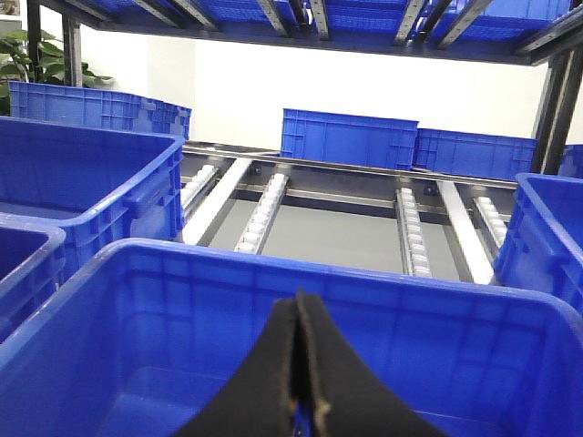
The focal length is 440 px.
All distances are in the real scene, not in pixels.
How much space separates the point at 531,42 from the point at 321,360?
1.60 m

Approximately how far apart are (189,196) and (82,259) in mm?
414

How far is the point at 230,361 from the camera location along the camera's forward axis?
0.47 m

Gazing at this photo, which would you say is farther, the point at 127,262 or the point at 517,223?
the point at 517,223

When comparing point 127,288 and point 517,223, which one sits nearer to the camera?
point 127,288

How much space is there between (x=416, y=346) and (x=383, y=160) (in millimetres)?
899

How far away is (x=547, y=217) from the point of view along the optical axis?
53.3 centimetres

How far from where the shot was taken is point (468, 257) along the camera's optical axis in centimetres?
68.4

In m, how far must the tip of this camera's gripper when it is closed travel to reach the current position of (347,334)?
0.33

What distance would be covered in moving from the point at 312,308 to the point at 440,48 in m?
1.67

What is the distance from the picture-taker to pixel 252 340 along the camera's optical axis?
456mm

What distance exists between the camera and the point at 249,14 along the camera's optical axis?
153.8cm

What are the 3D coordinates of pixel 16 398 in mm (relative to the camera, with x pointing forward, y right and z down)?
(309, -191, 130)

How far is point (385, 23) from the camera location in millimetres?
1466

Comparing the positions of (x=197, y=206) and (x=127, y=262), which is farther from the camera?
(x=197, y=206)

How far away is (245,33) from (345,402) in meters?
1.74

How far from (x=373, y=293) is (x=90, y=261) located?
25.4 centimetres

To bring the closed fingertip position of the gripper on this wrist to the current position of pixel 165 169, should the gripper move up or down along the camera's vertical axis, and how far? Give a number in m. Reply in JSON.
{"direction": "up", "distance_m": 0.088}

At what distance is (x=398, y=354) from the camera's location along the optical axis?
43.2 cm

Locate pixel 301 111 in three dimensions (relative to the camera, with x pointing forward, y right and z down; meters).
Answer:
(1.269, 0.018, -0.277)

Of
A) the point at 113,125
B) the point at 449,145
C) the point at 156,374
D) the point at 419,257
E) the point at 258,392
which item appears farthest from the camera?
the point at 449,145

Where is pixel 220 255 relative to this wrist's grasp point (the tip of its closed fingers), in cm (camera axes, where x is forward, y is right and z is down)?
(30.4, -7.1, 1.2)

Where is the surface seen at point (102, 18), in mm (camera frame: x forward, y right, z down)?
(1717, -734, -726)

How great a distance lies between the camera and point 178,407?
0.45 m

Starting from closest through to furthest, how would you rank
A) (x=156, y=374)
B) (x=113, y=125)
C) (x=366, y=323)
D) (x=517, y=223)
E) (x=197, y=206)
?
(x=366, y=323) < (x=156, y=374) < (x=517, y=223) < (x=197, y=206) < (x=113, y=125)

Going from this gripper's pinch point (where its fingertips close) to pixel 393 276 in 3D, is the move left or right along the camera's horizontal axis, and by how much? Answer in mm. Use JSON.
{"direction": "right", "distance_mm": 88}

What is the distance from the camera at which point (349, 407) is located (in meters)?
0.07
